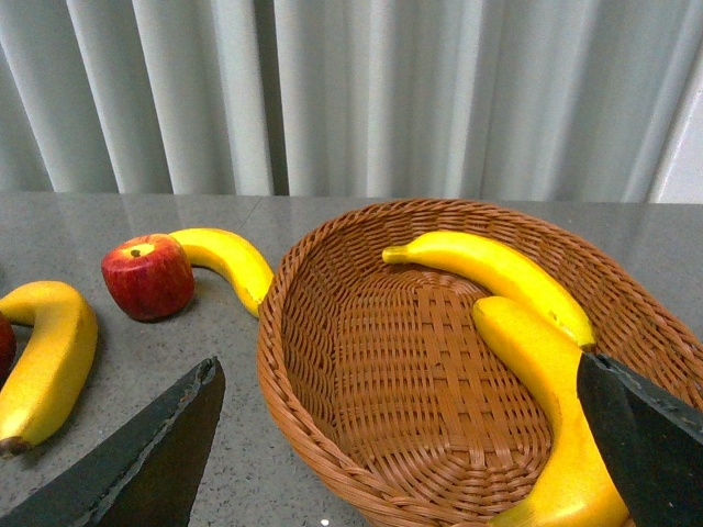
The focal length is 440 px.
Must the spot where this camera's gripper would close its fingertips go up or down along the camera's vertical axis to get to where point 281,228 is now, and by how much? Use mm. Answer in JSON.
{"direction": "up", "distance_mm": 72}

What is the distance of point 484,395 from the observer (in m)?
0.286

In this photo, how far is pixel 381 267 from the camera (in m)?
0.420

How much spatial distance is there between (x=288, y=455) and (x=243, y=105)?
47.8 cm

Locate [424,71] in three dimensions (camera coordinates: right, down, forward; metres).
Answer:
(0.096, -0.262, 0.578)

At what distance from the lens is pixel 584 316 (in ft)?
0.992

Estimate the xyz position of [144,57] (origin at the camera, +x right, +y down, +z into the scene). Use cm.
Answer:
(-27.9, -28.4, 58.3)

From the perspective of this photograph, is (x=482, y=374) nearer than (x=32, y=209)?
Yes

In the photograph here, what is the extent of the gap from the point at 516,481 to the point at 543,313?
4.81 inches

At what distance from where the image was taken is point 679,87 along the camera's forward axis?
1.790 ft

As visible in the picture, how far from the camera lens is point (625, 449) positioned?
0.087 m

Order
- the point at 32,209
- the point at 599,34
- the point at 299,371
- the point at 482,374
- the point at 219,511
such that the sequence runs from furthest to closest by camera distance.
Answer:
1. the point at 32,209
2. the point at 599,34
3. the point at 482,374
4. the point at 299,371
5. the point at 219,511

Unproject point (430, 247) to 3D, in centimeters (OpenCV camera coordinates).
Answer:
(7.2, -2.0, 40.5)

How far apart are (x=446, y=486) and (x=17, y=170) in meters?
0.759

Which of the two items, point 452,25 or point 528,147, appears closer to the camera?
point 452,25

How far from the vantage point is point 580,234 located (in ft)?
1.738

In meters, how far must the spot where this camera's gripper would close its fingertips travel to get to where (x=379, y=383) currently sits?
0.204

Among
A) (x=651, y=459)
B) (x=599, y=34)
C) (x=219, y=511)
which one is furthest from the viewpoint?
(x=599, y=34)

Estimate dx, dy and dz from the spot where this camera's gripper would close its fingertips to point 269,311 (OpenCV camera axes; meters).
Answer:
(-0.060, 0.005, 0.179)

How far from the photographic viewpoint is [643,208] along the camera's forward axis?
1.968ft

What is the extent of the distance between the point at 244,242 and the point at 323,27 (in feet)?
1.019

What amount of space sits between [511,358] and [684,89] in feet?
1.619

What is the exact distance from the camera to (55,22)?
1.822 feet

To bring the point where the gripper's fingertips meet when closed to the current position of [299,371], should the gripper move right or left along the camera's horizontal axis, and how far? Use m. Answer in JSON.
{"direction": "left", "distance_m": 0.041}

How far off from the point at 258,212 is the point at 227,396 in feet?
1.083

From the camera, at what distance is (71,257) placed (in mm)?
478

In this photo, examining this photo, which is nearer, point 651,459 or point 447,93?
point 651,459
